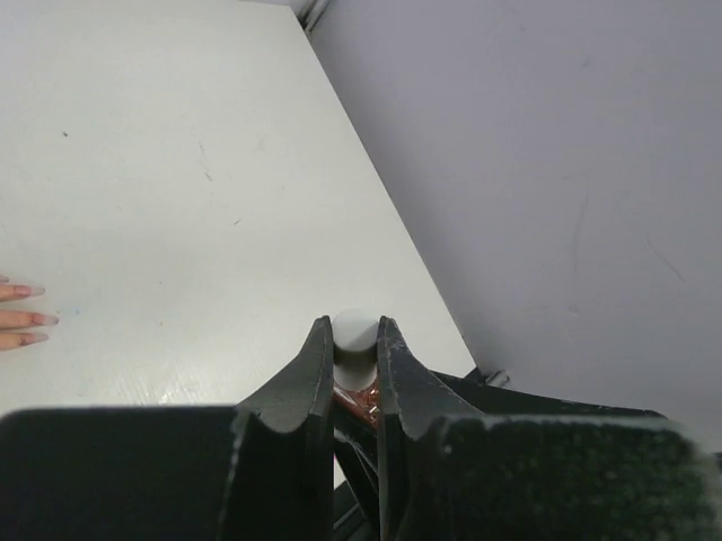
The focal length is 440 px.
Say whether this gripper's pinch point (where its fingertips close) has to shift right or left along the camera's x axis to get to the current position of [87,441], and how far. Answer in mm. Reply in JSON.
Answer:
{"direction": "left", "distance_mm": 19}

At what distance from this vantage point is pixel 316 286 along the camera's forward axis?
1.965 ft

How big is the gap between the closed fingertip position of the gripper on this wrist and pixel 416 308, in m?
0.552

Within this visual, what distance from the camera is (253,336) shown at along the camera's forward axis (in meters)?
0.524

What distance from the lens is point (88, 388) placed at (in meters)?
0.414

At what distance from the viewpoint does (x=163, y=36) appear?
584mm

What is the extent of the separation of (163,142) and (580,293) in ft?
1.947

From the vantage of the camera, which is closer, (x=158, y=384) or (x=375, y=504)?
(x=375, y=504)

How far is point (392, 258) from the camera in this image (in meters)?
0.698

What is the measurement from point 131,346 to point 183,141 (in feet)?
0.866

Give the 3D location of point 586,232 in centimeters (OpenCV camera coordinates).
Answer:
(30.0, -6.0, 59.3)

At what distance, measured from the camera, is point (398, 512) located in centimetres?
6.9

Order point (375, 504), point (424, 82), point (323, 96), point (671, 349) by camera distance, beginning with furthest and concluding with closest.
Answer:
point (323, 96) → point (424, 82) → point (671, 349) → point (375, 504)

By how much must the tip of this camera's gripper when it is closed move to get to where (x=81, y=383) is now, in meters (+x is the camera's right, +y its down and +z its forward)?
(-0.263, 0.083, 0.262)

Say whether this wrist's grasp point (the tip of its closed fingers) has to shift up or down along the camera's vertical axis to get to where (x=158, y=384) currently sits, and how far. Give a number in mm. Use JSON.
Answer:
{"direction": "down", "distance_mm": 93}

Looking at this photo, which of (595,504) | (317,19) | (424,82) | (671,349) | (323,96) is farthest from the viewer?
(317,19)

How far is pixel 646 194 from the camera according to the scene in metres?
0.530

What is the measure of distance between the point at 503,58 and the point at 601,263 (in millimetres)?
306

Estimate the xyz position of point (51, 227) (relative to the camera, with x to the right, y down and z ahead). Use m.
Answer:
(-0.313, -0.050, 0.438)

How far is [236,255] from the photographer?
545 millimetres

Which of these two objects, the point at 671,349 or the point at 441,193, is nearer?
the point at 671,349

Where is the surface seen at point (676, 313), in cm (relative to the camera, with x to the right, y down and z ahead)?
(39.5, 4.6, 55.3)

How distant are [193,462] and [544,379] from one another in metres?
0.768

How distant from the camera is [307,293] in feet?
1.927

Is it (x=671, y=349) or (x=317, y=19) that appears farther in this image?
(x=317, y=19)

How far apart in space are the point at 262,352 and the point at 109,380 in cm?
16.1

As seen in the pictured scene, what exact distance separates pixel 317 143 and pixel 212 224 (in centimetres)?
23.2
